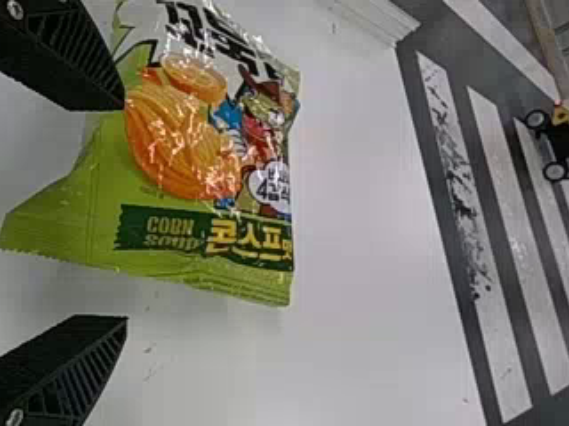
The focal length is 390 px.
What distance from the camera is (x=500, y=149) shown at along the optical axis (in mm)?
3153

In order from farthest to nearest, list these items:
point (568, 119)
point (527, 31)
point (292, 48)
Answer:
point (527, 31)
point (568, 119)
point (292, 48)

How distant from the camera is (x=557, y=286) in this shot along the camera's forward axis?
3.111 m

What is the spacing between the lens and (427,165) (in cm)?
222.7

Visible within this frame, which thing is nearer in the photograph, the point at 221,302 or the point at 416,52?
the point at 221,302

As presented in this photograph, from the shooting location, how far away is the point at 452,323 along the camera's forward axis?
45.9 centimetres

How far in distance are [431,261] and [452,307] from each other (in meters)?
0.062

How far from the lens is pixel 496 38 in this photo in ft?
13.509

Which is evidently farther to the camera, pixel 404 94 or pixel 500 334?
pixel 500 334

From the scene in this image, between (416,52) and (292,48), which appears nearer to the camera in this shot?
(292,48)

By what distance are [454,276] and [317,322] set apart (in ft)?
6.458

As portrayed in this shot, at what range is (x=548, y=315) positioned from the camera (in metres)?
2.820

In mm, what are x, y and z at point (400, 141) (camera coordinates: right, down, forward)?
(149, -93, 501)

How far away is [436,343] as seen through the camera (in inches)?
16.75

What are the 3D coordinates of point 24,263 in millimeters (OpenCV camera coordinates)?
(-136, 27, 195)

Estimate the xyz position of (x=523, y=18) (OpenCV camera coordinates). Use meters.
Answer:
(3.310, -2.704, 5.434)

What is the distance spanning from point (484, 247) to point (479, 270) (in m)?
0.212

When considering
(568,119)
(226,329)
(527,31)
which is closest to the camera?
(226,329)

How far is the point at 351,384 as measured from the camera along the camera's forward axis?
1.072 ft

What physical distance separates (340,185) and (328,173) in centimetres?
1.9

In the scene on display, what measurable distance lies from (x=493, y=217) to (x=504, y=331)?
772 mm

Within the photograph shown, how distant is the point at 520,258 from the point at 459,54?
1.674m

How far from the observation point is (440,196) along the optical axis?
2.221 meters
